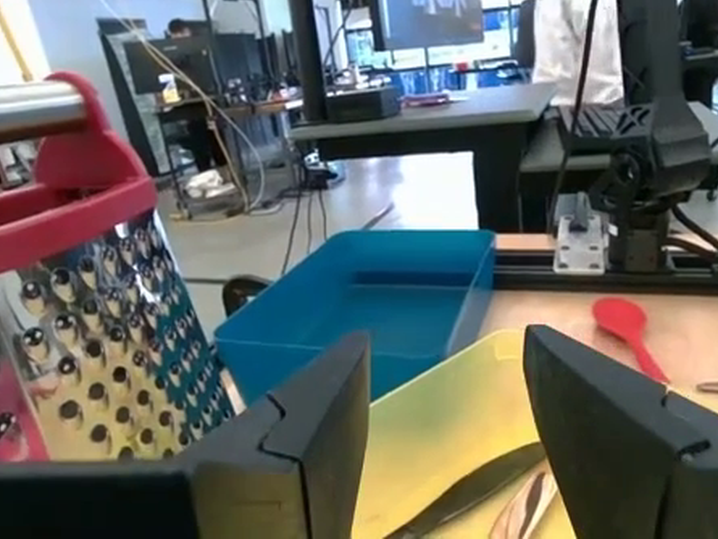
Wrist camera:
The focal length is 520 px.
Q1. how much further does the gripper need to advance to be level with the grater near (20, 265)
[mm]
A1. around 91 mm

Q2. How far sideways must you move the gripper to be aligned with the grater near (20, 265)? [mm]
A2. 156 mm to the left

